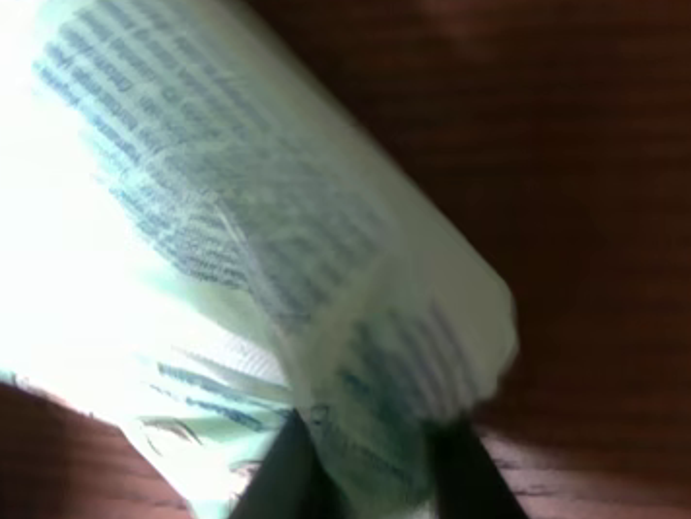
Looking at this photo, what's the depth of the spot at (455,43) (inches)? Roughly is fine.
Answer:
4 inches
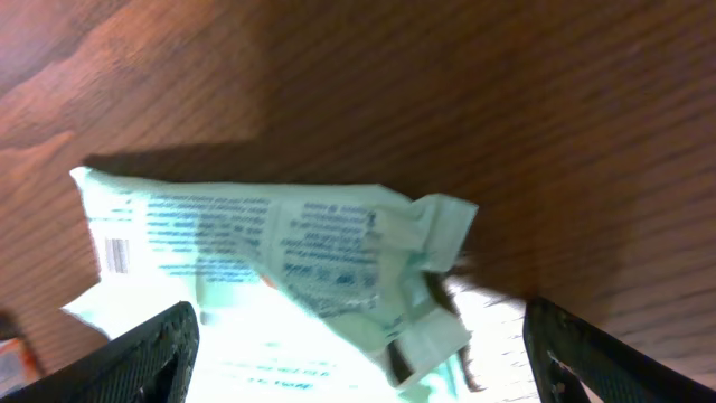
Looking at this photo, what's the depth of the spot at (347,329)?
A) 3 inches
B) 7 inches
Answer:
A)
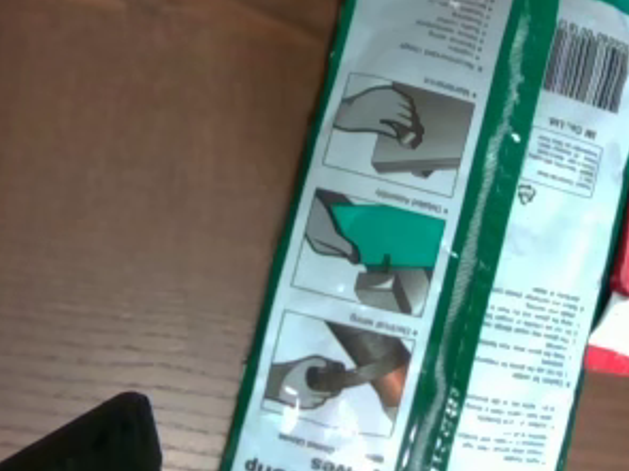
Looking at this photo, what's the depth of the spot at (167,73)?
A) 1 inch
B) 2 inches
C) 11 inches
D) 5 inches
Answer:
C)
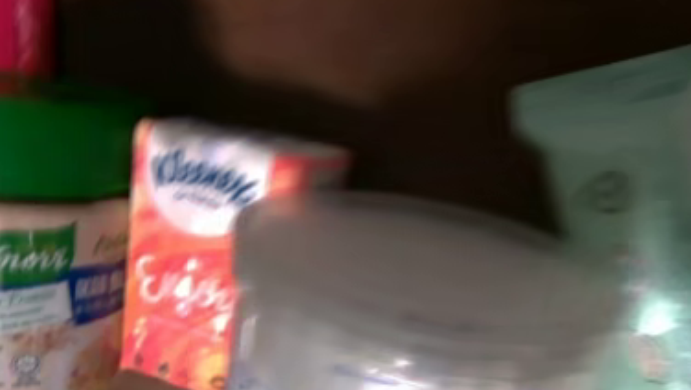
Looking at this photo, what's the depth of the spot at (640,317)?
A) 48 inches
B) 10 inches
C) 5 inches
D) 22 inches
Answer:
C)
